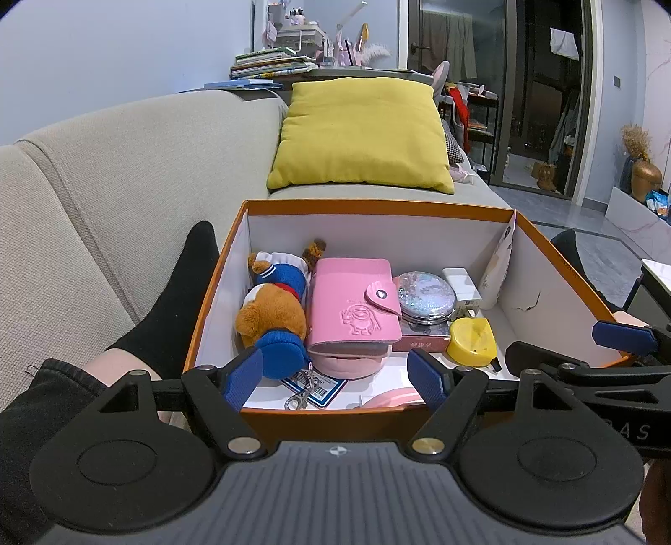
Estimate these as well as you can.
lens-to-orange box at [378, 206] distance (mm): 294
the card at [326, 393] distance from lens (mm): 247
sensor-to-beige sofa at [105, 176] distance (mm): 289
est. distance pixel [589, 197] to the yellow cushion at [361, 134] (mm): 2540
